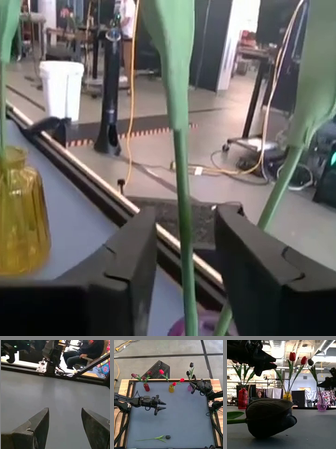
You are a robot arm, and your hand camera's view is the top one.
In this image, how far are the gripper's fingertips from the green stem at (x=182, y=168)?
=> 0.8 inches.
